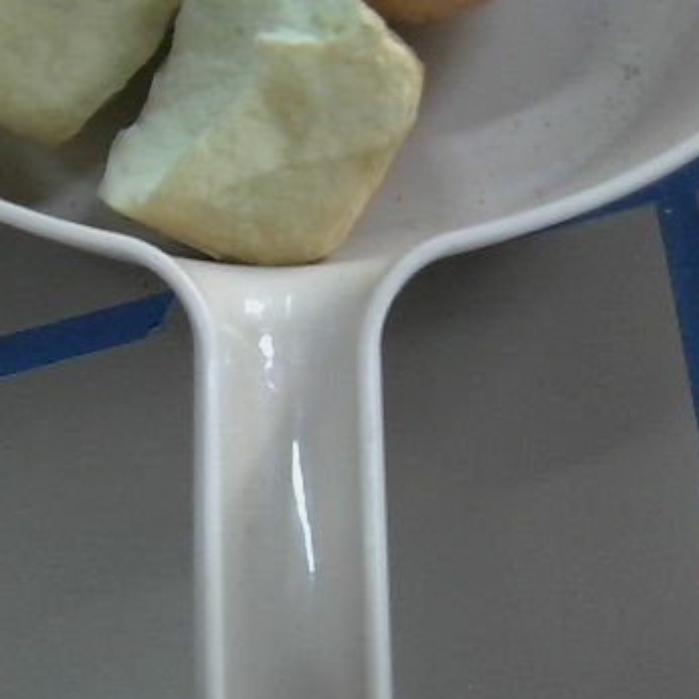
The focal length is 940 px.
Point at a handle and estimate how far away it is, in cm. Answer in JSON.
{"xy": [293, 613], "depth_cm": 14.0}
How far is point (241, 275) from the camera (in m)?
0.148
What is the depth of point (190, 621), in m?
0.248
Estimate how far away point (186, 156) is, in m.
0.186
